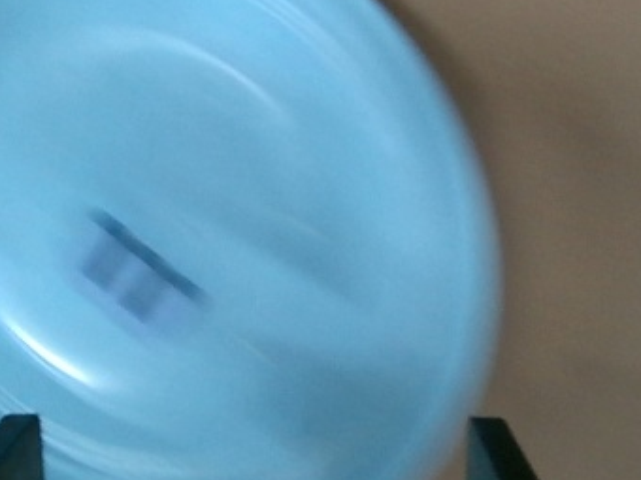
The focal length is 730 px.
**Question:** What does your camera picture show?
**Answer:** It is a blurry close view of a light blue round dish on a brown surface, with a small dark bluish patch in the dish and dark gripper tips at the bottom edge.

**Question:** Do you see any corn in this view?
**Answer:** No, there isn't any.

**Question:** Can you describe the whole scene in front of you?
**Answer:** A light blue, round, shiny plate or shallow dish fills most of the view, resting on a plain brown surface. A small, blurry mark or object with dark and pale bluish patches is near the middle of it. Dark tips that look like gripper fingers show at the bottom edge, and the image is blurred.

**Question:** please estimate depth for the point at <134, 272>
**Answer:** ~213 mm

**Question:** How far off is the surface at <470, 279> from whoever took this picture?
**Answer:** ~178 mm

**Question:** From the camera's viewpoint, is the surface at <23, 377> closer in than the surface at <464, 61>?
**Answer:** No

